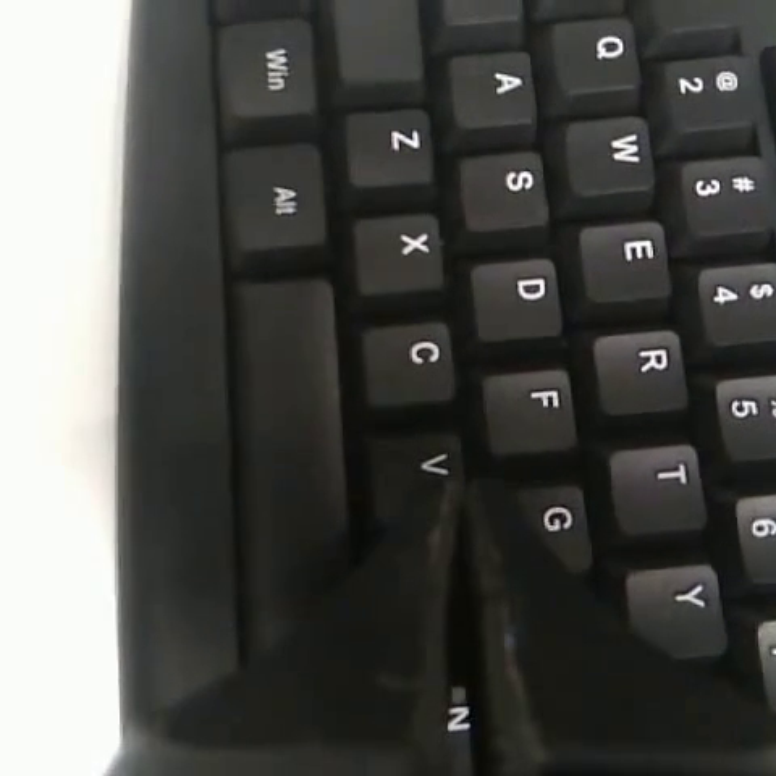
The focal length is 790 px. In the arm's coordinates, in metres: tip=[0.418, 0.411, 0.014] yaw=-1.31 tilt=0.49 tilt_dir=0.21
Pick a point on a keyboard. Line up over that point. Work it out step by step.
Keyboard: pixel (605, 257)
Going straight down, the gripper lands at: (460, 576)
Offset right in the picture ≈ 0.023 m
Offset up in the picture ≈ 0.053 m
Picture right, in the arm's axes = (cos(yaw), sin(yaw)) = (cos(-1.31), sin(-1.31)) = (0.258, -0.966)
Picture up, in the arm's axes = (-sin(yaw), cos(yaw)) = (0.966, 0.258)
Move = offset right × picture right + offset up × picture up = 0.023 × (0.258, -0.966) + 0.053 × (0.966, 0.258) = (0.057, -0.009) m
Goal = tip + move = (0.418, 0.411) + (0.057, -0.009) = (0.475, 0.402) m
Length of the move = √(0.057² + (-0.009)²) = 0.058 m
Lined up to begin with (within 0.02 m)? 0.058 ≥ 0.02, so no
